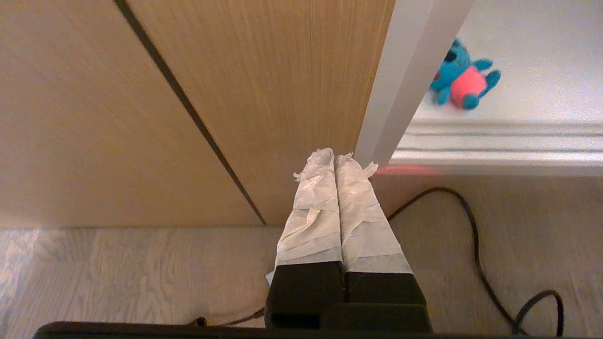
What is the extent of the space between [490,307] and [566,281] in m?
0.178

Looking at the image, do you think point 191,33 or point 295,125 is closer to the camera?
point 191,33

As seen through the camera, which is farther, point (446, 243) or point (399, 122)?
point (446, 243)

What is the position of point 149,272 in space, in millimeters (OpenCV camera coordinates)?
(-340, 224, 682)

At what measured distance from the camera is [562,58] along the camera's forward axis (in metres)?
0.764

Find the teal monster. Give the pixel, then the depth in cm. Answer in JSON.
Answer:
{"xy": [464, 77], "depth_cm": 67.3}

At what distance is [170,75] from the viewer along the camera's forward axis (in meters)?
0.232

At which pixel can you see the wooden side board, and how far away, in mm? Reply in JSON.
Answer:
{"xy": [264, 94], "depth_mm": 254}

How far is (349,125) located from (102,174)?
1.111 ft

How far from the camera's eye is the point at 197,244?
0.702 m

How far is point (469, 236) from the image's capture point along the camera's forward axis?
689mm

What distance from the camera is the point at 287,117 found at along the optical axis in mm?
285

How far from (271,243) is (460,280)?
0.420 metres

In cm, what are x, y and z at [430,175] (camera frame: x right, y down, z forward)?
(31.5, 0.8, 74.5)

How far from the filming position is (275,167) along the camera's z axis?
1.296 ft

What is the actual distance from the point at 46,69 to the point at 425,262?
2.287ft

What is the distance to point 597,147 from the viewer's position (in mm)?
682

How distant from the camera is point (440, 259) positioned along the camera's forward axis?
67.2cm

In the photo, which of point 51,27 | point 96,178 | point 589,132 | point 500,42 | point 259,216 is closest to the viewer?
point 51,27
